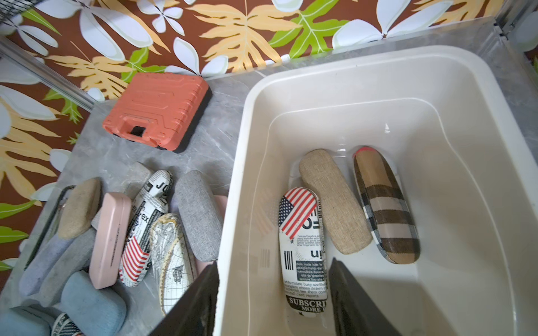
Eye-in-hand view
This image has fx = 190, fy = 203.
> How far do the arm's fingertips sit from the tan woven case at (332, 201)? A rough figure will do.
8in
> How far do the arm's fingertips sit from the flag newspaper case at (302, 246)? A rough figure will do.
7in
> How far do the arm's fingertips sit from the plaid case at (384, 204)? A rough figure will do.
9in
